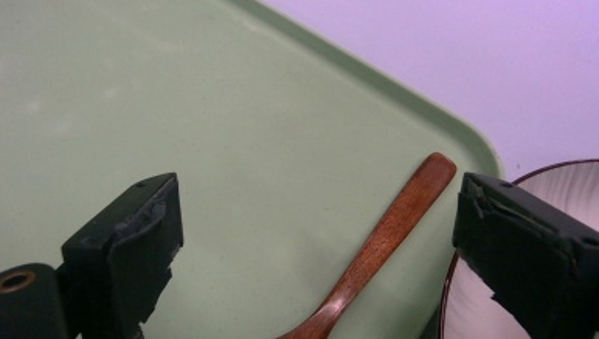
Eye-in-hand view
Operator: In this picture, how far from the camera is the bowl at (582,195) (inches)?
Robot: About 6.1 in.
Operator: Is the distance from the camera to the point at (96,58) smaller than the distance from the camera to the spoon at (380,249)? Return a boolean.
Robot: False
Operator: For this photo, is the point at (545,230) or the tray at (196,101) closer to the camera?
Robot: Pretty sure it's the point at (545,230).
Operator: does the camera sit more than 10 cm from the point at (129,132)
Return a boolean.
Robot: True
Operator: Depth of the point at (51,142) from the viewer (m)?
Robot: Somewhere near 0.180 m.
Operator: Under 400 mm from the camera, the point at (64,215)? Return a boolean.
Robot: True
